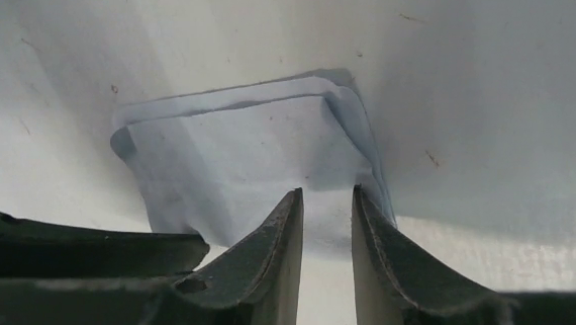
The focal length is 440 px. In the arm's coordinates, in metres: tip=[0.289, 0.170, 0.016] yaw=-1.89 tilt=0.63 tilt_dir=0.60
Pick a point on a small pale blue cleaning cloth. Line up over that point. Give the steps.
Small pale blue cleaning cloth: pixel (221, 148)
Going straight down, the gripper lands at: (337, 189)
Gap right in the image ≈ -0.053 m
Gap up in the image ≈ 0.002 m
Image right, in the arm's axes = (cos(yaw), sin(yaw)) = (cos(-1.89), sin(-1.89)) = (-0.314, -0.949)
Image up, in the arm's axes = (-sin(yaw), cos(yaw)) = (0.949, -0.314)
Move = gap right × image right + gap up × image up = -0.053 × (-0.314, -0.949) + 0.002 × (0.949, -0.314) = (0.019, 0.050) m
New position = tip + move = (0.289, 0.170) + (0.019, 0.050) = (0.308, 0.220) m
Distance to move = √(0.019² + 0.050²) = 0.053 m
Lined up before the move (within 0.02 m)? 0.053 ≥ 0.02, so no
